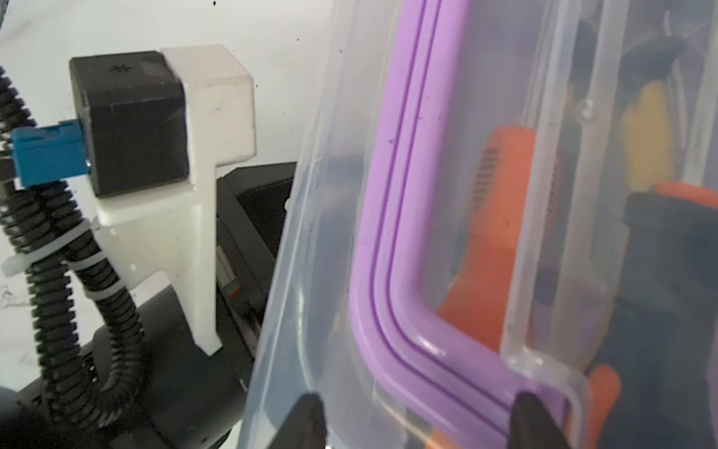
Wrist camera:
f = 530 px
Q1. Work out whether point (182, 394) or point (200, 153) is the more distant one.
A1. Point (182, 394).

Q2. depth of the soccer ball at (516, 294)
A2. The camera can't see the soccer ball from here.

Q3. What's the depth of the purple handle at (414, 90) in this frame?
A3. About 0.117 m.

